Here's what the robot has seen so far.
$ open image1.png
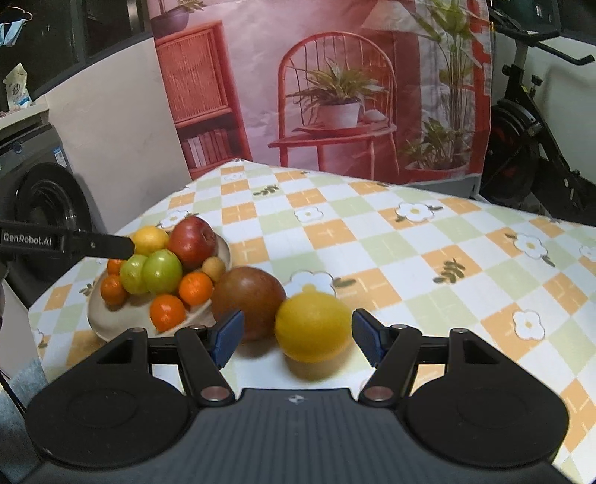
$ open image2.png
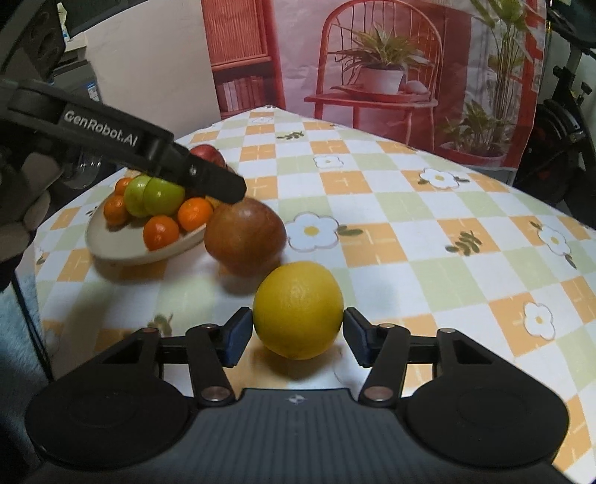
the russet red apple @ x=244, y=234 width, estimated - 0.06 m.
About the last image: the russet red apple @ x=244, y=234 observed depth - 0.19 m.
